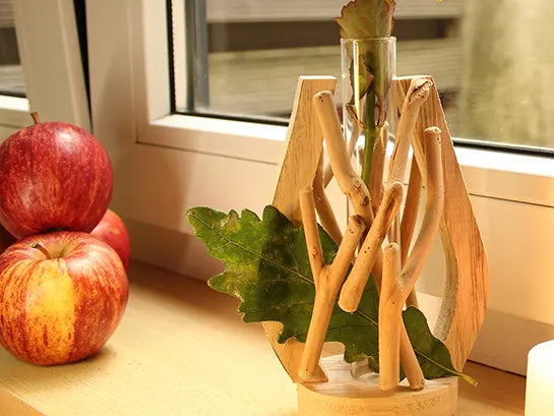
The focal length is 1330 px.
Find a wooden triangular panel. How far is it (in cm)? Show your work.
Pixel: (293, 183)
Opposite edges: (290, 375), (308, 76)
Size in pixels = √((308 − 290)² + (375 − 76)²) = 300 px
Physical size ≈ 17.1 cm
Distance = focal length × physical size / size in pixels = 1330 × 17.1 / 300 = 75.8 cm
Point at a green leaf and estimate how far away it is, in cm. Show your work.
Pixel: (292, 284)
Opposite edges: (186, 217), (460, 373)
Size in pixels = √((460 − 186)² + (373 − 217)²) = 315 px
Physical size ≈ 18.0 cm
Distance = focal length × physical size / size in pixels = 1330 × 18.0 / 315 = 76.0 cm
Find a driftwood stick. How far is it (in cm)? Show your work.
Pixel: (327, 297)
Opposite edges: (305, 380), (352, 216)
Size in pixels = √((352 − 305)² + (380 − 216)²) = 171 px
Physical size ≈ 9.4 cm
Distance = focal length × physical size / size in pixels = 1330 × 9.4 / 171 = 73.1 cm
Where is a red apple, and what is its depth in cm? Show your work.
Pixel: (114, 235)
Opposite edges: (104, 215), (128, 265)
Size in pixels = √((128 − 104)² + (265 − 215)²) = 55 px
Physical size ≈ 4.1 cm
Distance = focal length × physical size / size in pixels = 1330 × 4.1 / 55 = 99.1 cm
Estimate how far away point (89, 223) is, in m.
0.930
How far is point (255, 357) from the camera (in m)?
0.881
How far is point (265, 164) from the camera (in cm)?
95.9
